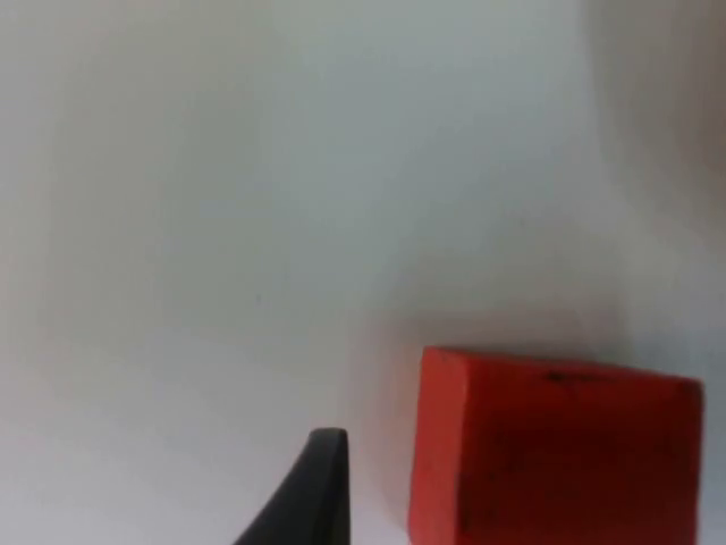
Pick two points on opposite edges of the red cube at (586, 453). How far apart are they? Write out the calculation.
Real size ≈ 6.6 cm
Edges: (414, 445), (700, 459)
Size in the image = √((700 − 414)² + (459 − 445)²) = 286 px
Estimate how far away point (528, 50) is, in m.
0.195
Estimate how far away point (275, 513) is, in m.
0.084
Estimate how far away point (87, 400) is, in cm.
17.5
